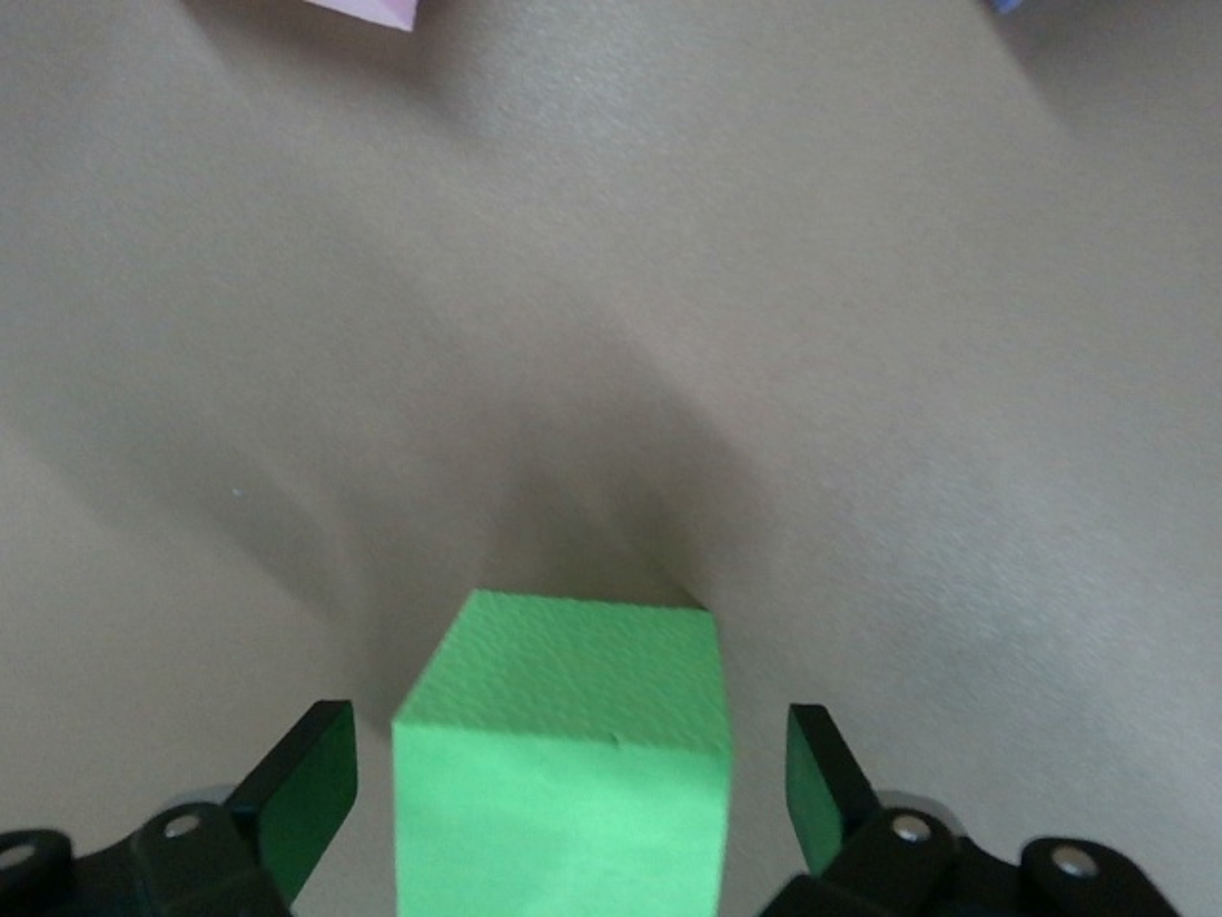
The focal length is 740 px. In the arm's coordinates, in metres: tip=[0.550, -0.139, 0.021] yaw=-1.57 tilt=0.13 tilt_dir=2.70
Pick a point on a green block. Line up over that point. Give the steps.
Green block: at (566, 767)
Going straight down, the gripper lands at: (570, 746)
Offset right in the picture ≈ 0.003 m
Offset up in the picture ≈ 0.017 m (as if seen from straight overhead; perspective puts the point's pixel below the landing spot)
Picture right, in the arm's axes = (cos(yaw), sin(yaw)) = (cos(-1.57), sin(-1.57)) = (0.001, -1.000)
Picture up, in the arm's axes = (-sin(yaw), cos(yaw)) = (1.000, 0.001)
Move = offset right × picture right + offset up × picture up = 0.003 × (0.001, -1.000) + 0.017 × (1.000, 0.001) = (0.017, -0.003) m
New position = tip + move = (0.550, -0.139) + (0.017, -0.003) = (0.567, -0.142) m
Distance to move = √(0.017² + (-0.003)²) = 0.017 m
Lined up before the move (within 0.02 m)? 0.017 < 0.02, so yes
